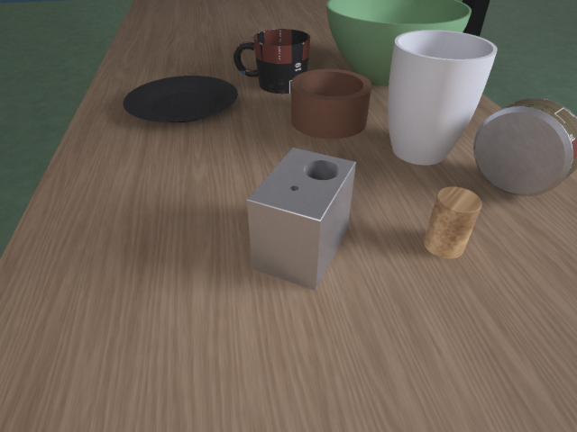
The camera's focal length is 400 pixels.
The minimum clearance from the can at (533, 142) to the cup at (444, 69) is 1.4 centimeters.
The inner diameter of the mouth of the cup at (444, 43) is 8.5 centimeters.
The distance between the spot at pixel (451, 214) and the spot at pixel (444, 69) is 13.6 centimeters.
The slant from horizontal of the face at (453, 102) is 86°.
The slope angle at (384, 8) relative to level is 73°.
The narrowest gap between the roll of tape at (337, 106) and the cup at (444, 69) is 3.1 centimeters.
